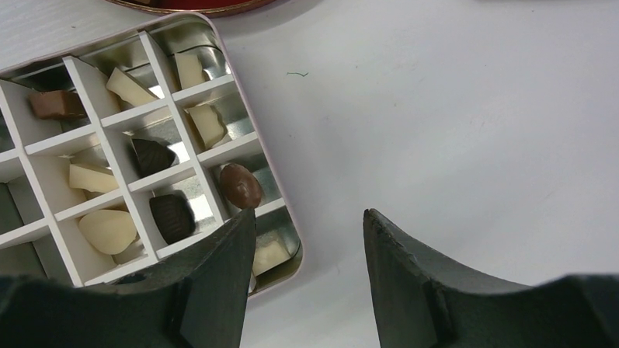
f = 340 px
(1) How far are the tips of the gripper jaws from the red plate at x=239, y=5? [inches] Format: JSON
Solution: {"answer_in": 7.1}
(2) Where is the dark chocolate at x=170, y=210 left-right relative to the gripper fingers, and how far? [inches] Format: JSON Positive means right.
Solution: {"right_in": -3.7}
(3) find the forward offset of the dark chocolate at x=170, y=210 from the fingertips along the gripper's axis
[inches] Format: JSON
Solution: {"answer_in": 1.7}
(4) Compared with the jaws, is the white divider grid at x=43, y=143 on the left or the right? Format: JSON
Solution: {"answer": "left"}
